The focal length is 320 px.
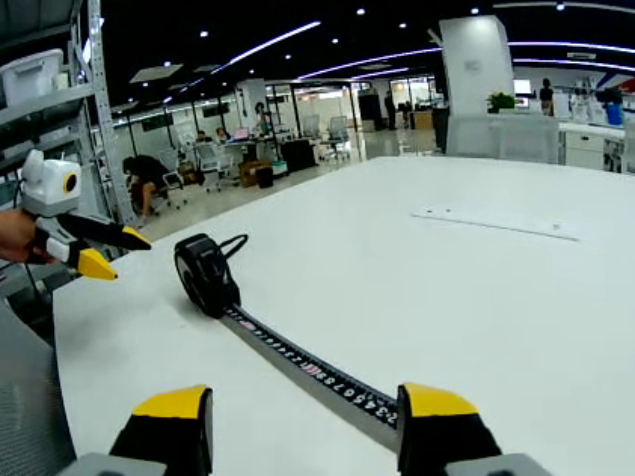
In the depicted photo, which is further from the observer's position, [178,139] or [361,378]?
[178,139]

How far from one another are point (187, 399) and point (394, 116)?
5.756m

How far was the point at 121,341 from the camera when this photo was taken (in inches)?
12.14

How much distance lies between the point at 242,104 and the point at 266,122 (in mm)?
602

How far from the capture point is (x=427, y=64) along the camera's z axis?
5.043 metres

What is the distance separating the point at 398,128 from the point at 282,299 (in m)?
5.581

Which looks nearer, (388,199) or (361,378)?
(361,378)

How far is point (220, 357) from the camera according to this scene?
0.273 m

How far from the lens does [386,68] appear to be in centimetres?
517.7

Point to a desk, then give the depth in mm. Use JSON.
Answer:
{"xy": [423, 273], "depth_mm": 362}

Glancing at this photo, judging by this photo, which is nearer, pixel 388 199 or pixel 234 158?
pixel 388 199

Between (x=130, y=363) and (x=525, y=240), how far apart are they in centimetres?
51.7

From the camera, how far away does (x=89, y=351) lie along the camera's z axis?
0.290 metres

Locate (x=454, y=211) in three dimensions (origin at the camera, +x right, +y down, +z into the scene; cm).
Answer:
(24.5, -4.7, 53.2)

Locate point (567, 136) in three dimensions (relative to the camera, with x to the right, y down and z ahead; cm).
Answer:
(249.8, -100.6, 233.5)

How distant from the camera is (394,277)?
1.194 ft

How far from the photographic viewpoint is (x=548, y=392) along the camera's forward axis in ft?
0.547

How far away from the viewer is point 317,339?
28.1 centimetres
